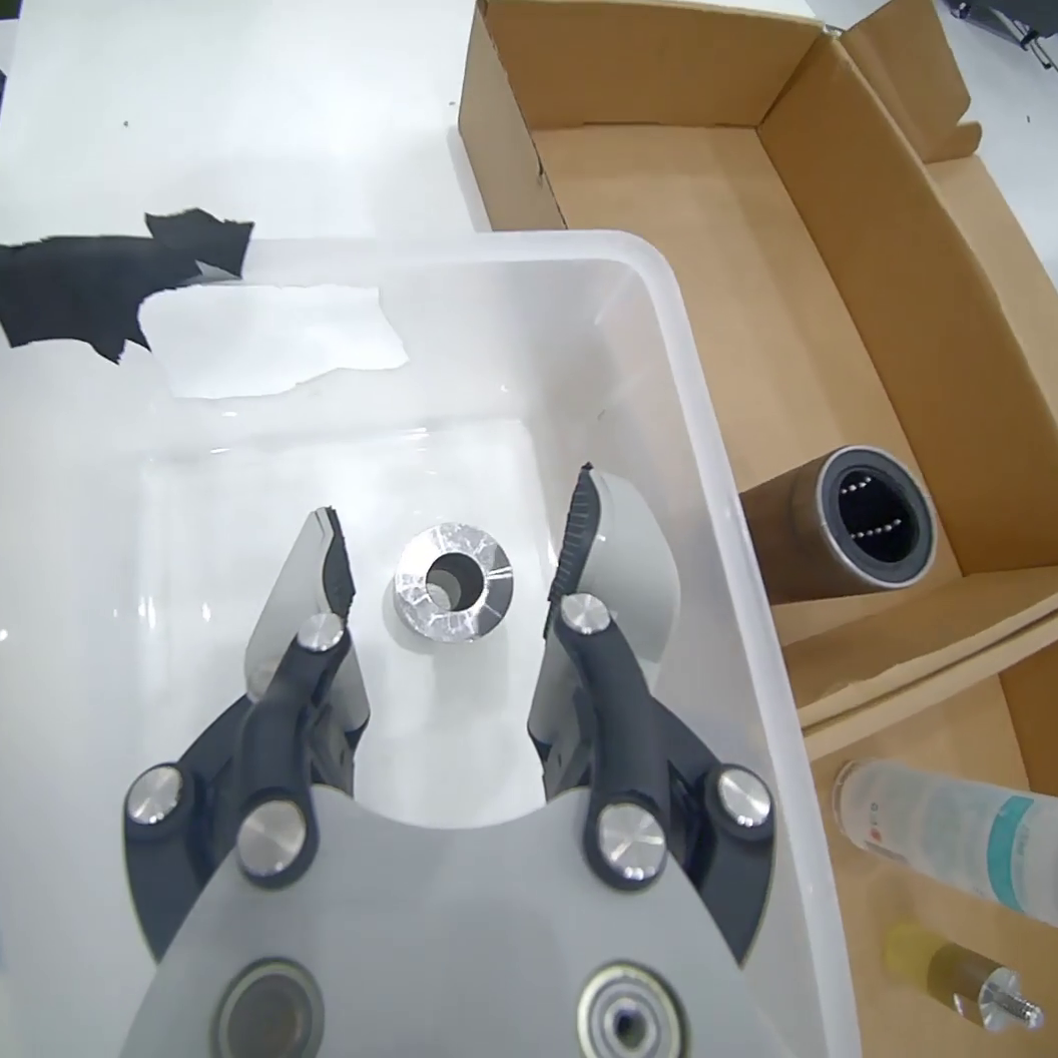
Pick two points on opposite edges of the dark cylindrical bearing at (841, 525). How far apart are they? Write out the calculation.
Physical size ≈ 4.8 cm
Edge pixels: (822, 456), (862, 595)
Apparent size = sqrt((862 - 822)^2 + (595 - 456)^2) = 145 px
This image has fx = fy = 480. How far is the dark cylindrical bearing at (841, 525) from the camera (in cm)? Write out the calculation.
Depth = focal length * physical size / apparent size = 480 * 4.8 / 145 = 15.9 cm
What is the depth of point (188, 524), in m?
0.190
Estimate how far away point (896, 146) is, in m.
0.224
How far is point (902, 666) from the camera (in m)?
0.149
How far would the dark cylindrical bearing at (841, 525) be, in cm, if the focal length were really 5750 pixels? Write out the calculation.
Depth = focal length * physical size / apparent size = 5750 * 4.8 / 145 = 190.3 cm
